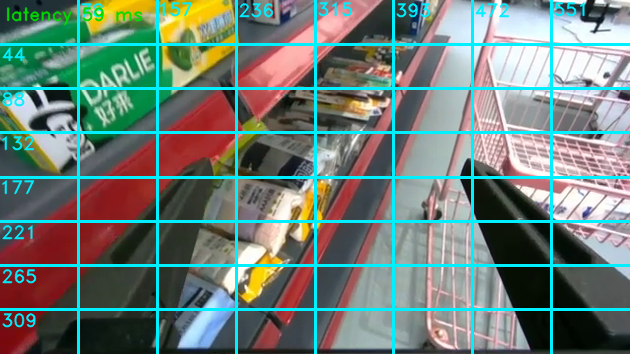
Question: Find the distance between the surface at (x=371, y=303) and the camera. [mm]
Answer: 1082

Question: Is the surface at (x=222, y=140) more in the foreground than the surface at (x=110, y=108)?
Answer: No.

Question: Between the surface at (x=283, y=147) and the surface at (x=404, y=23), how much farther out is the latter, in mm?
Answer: 751

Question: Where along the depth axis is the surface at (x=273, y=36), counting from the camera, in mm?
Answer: 311

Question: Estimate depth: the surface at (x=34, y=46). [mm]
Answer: 203

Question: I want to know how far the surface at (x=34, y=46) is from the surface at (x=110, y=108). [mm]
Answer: 70

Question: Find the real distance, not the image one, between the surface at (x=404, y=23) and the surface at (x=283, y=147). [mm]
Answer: 1087

